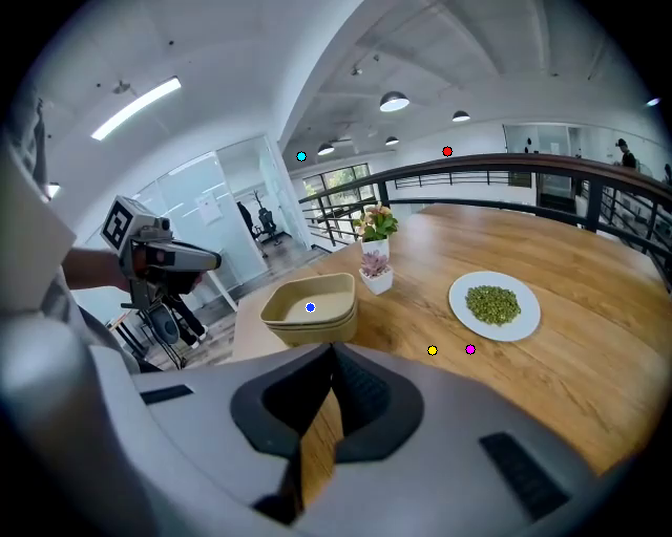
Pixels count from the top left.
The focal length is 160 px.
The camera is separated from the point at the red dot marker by 13.3 feet.
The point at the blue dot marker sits 1.1 feet from the camera.
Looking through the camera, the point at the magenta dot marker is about 0.5 feet away.
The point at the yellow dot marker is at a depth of 0.6 feet.
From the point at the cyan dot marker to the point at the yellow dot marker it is 18.7 feet.
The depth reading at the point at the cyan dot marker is 14.6 feet.
